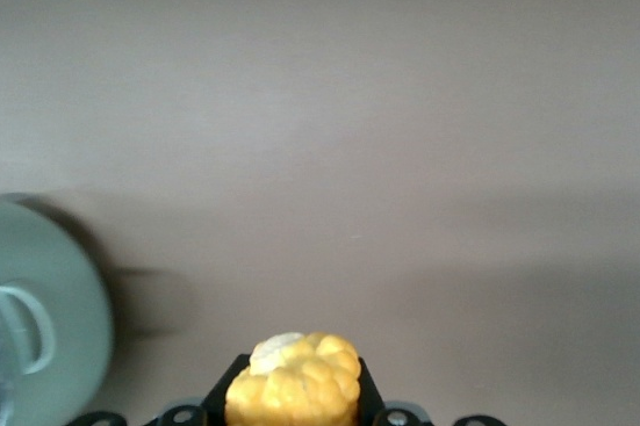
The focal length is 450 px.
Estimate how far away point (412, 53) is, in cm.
36.8
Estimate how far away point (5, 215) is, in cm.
40.2
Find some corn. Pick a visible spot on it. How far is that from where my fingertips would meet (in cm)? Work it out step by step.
Where the fingertips would meet: pixel (303, 381), depth ~ 16.4 cm
Corn: pixel (292, 404), depth ~ 12.0 cm
Forward = object depth - fingertip depth = 12.0 - 16.4 = -4.4 cm
Right of the fingertips ~ 0.0 cm
Down from the fingertips ~ -1.0 cm
Total distance = sqrt(forward**2 + right**2 + down**2) = sqrt((-4.4)**2 + 0.0**2 + (-1.0)**2) = 4.5 cm
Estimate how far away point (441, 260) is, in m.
0.390
